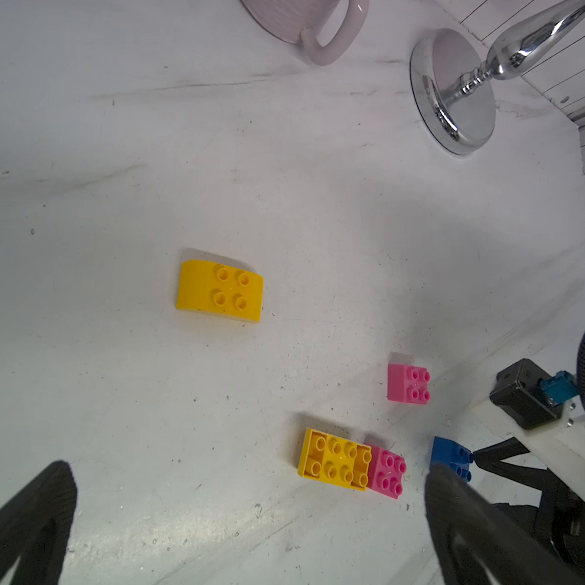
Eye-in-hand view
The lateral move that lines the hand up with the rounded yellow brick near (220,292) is 20 millimetres left.
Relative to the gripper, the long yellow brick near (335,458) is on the right.
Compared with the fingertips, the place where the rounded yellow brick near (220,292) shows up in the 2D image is higher.
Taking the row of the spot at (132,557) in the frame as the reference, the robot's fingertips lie above it.
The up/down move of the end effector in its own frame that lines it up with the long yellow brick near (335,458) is 133 millimetres down.
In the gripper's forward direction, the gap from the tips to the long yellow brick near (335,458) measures 110 millimetres.
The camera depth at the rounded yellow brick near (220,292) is 223 millimetres.
